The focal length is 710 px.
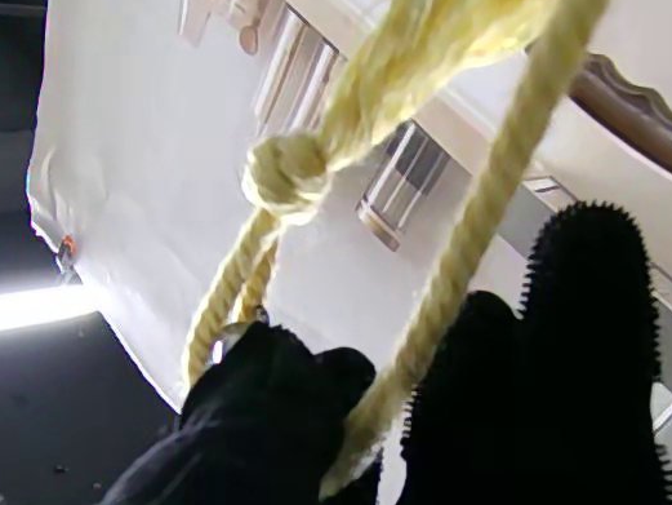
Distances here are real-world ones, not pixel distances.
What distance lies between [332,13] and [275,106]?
111mm

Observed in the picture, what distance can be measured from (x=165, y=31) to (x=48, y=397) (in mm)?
2004

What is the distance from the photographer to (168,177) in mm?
860

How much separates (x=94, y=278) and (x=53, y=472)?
61.11 inches

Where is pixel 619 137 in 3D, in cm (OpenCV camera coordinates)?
(9.8, -3.9, 24.0)

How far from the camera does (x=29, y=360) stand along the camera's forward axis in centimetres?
256.9

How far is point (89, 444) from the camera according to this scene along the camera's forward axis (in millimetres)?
2432

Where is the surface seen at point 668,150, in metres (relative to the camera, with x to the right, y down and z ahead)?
(0.109, -0.033, 0.226)

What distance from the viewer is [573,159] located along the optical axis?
1.620 feet

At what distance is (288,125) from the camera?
71.0 centimetres

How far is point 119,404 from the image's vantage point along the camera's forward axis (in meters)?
2.608

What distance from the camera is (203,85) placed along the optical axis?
2.609 ft

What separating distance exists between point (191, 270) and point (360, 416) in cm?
78.7

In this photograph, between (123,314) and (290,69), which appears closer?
(290,69)

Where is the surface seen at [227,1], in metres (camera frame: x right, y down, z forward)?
(-0.102, -0.241, 0.748)

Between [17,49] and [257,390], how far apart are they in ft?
11.333

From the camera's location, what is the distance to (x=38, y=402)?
96.84 inches

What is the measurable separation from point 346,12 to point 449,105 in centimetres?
15.4

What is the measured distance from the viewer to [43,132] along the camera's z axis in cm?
102.6
